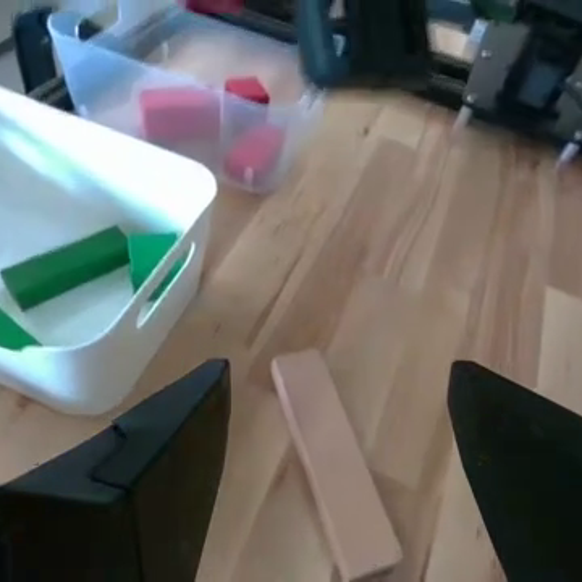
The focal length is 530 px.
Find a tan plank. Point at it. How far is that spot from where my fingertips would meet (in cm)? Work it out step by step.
Where the fingertips would meet: at (349, 388), depth ≈ 11.0 cm
Tan plank: at (330, 461), depth ≈ 27.1 cm
Ahead = object depth - fingertip depth = 27.1 - 11.0 = 16.1 cm
Right of the fingertips ≈ 0.5 cm
Down from the fingertips ≈ 6.6 cm
Straight-line distance = √(ahead² + right² + down²) = √(16.1² + 0.5² + 6.6²) = 17.4 cm
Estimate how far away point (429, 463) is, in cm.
29.1
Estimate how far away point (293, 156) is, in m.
0.416
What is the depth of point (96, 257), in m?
0.321
